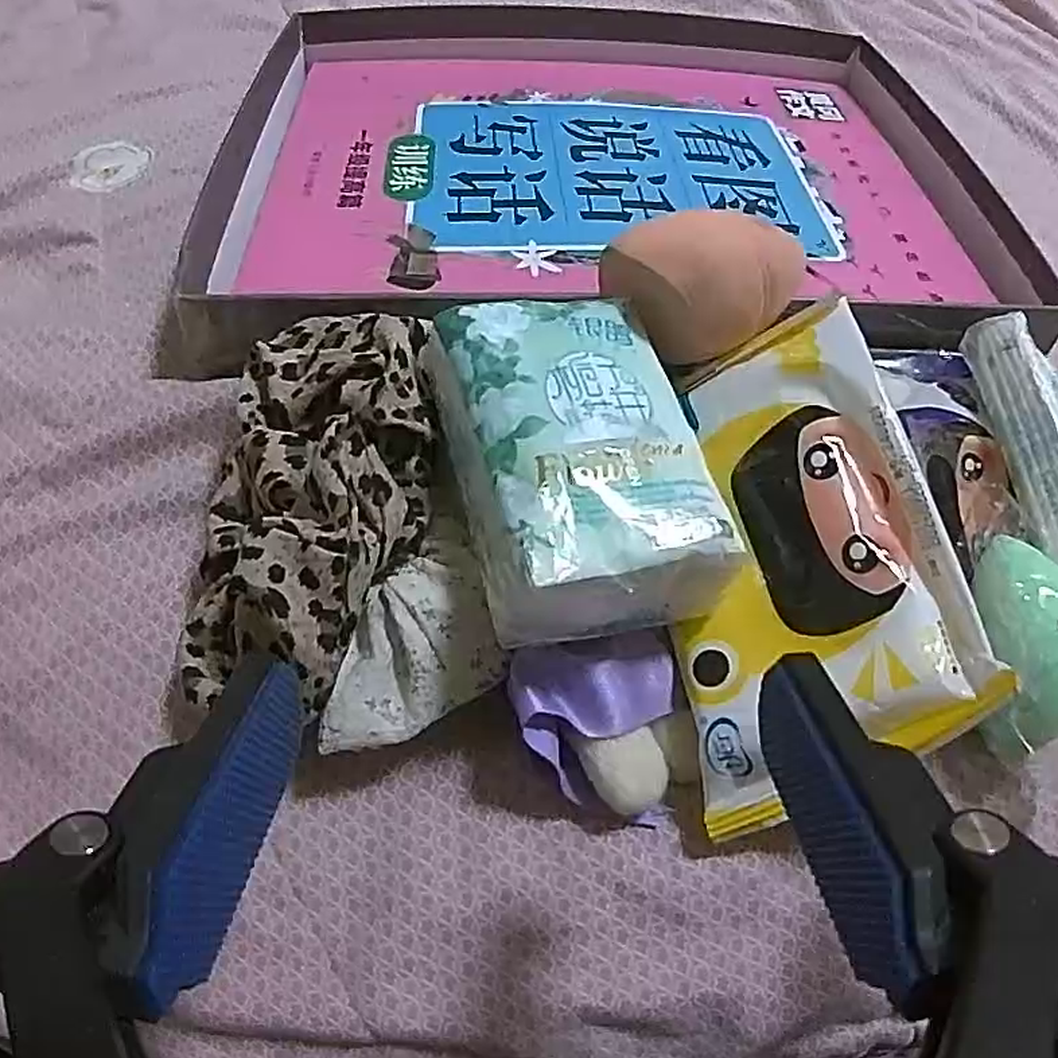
[request] Viewed in portrait after a clockwise quarter-turn, does the yellow wipes pack at (829, 535) lie toward the bottom or top? Return JSON.
[reply] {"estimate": "bottom"}
[request] Suppose the photo fades out column by column, beginning on the left. Is the plush doll gone before the middle of the picture? Return JSON.
[reply] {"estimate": "no"}
[request] If this image were projected onto a see-through screen, is the plush doll on the right or left for viewers on the projector's side? Return JSON.
[reply] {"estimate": "right"}
